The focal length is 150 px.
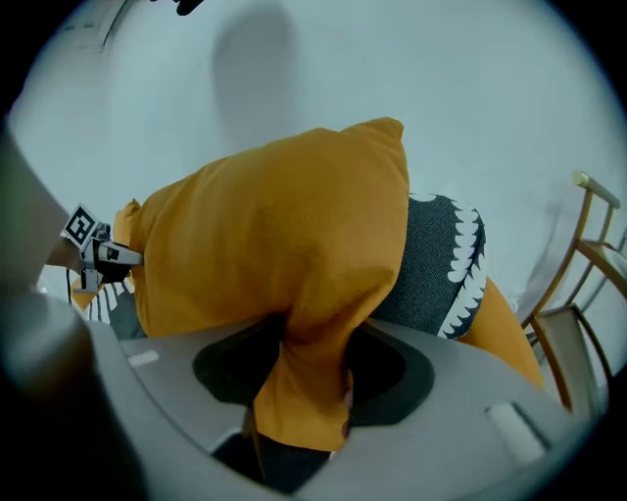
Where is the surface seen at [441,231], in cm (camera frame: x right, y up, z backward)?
(17.6, 1.9, -16.9)

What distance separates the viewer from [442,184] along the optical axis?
18.5 centimetres

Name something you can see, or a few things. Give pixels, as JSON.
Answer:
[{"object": "cushion", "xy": [275, 236]}]

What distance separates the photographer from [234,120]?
0.719ft

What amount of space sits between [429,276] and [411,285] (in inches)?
1.14

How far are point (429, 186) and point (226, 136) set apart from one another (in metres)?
0.393

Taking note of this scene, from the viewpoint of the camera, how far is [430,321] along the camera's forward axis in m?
0.184

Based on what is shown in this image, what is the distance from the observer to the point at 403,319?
7.76 inches

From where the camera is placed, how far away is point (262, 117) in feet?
0.683

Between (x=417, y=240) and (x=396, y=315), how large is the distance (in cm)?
11.9

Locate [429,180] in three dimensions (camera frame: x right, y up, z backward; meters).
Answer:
(0.182, 0.103, -0.189)

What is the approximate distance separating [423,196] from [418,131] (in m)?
0.100

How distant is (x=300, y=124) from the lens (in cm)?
20.3

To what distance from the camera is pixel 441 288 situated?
17.5cm

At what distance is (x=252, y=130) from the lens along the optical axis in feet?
0.734
